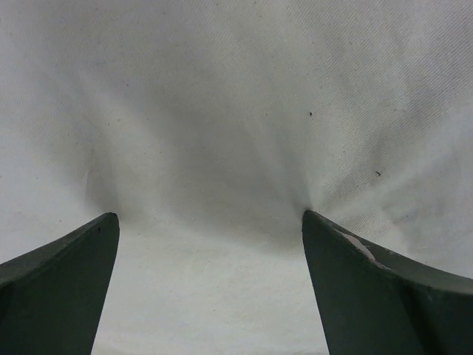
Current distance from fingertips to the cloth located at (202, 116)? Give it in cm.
5.0cm
